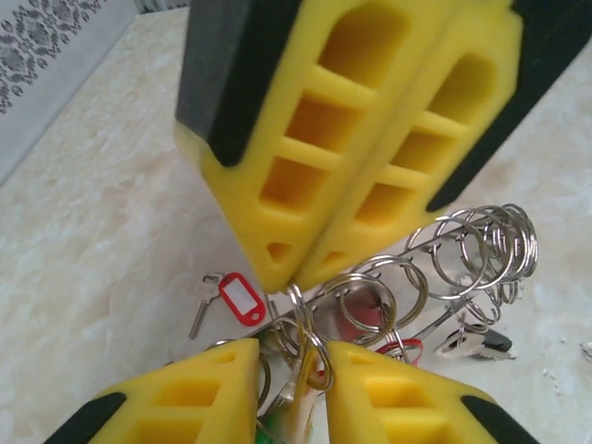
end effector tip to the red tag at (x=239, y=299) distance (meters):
0.187
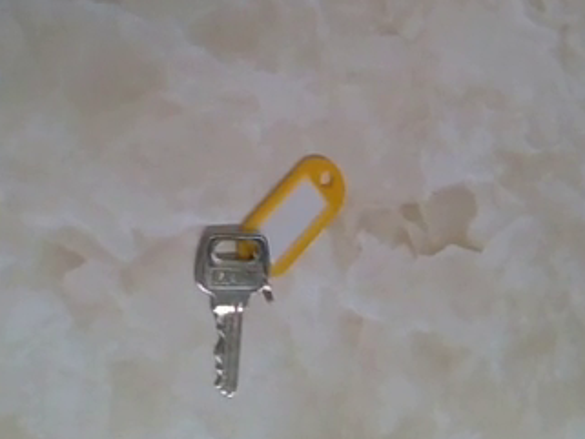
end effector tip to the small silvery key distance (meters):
0.141
